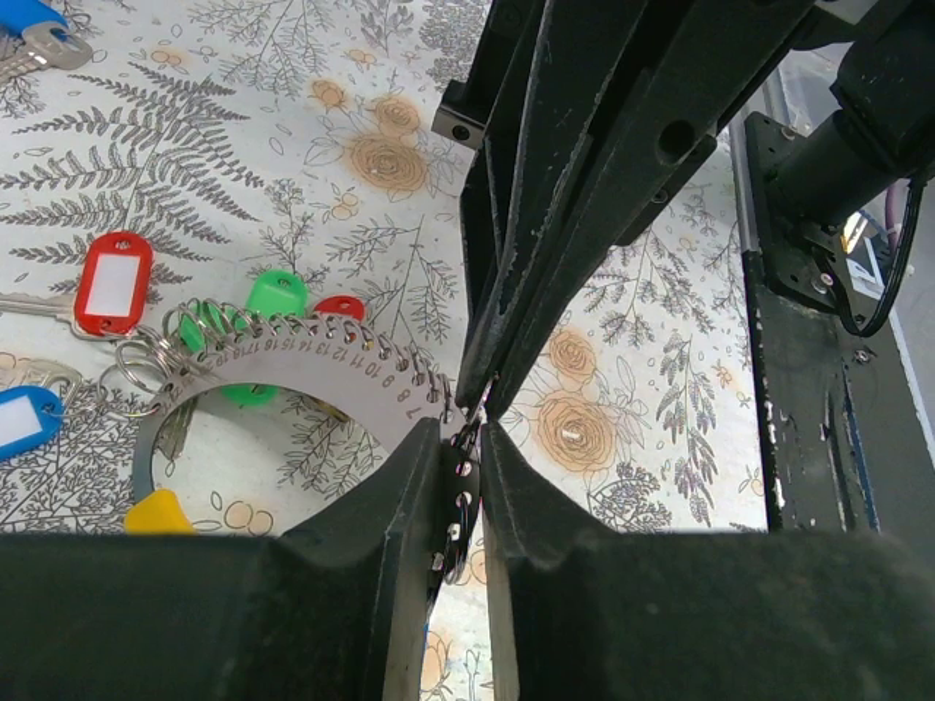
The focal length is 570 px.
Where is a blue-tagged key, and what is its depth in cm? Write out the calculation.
Position in the image: (31, 409)
Endpoints: (31, 386), (31, 449)
Apparent size = 449 - 386 = 63 px
Real size: about 2.1 cm
Distance from the camera = focal length * real size / apparent size = 570 * 2.1 / 63 = 19.0 cm
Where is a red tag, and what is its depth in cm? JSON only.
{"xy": [119, 263], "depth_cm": 21.7}
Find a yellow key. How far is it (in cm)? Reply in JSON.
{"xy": [157, 514], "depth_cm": 17.3}
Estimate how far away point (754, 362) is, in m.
0.330
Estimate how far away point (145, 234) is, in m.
0.233
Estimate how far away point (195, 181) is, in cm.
25.4
